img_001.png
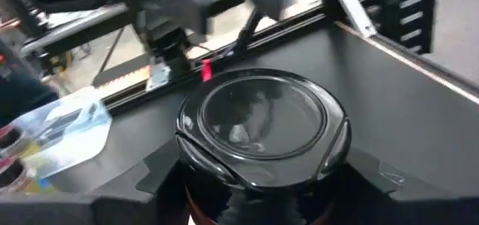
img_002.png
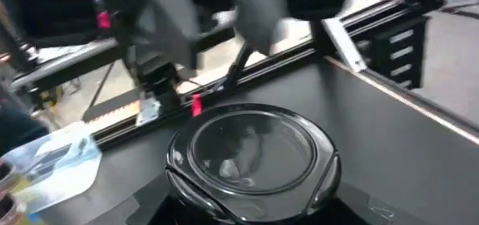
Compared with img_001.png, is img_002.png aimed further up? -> yes
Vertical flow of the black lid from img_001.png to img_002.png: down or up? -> down
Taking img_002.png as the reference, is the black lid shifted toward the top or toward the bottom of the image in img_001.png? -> toward the top
